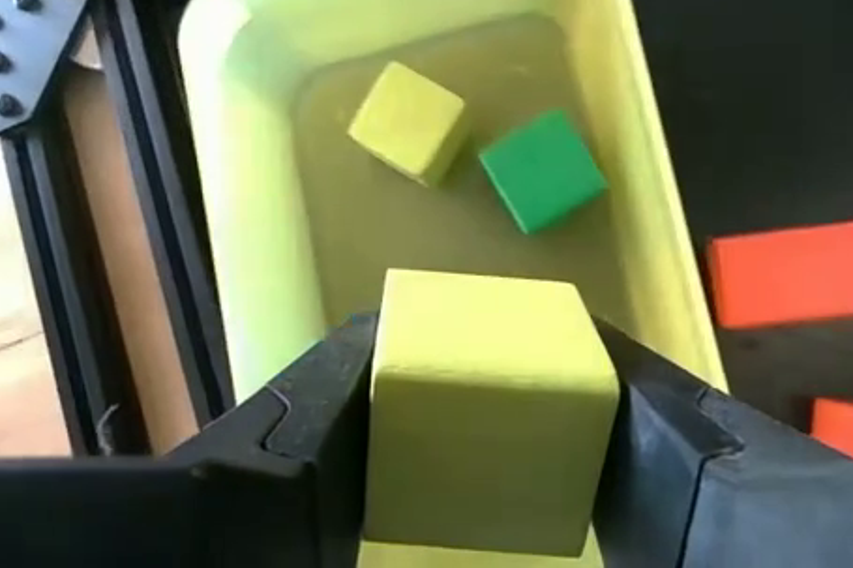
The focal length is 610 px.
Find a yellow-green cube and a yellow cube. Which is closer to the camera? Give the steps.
Yellow-green cube: pixel (490, 403), depth ≈ 7.3 cm
Yellow cube: pixel (407, 120), depth ≈ 19.7 cm
Depths: 7.3 < 19.7
Closer to the camera: yellow-green cube
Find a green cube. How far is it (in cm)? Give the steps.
Position in the image: (542, 171)
Edges: (518, 128), (568, 214)
Apparent size = √((568 - 518)² + (214 - 128)²) = 99 px
True size ≈ 3.0 cm
Distance = focal length · true size / apparent size = 610 · 3.0 / 99 = 18.5 cm
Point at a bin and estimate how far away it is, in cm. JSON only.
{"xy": [248, 175], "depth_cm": 19.0}
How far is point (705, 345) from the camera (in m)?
0.15
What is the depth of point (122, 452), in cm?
23.1
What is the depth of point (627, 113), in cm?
16.9
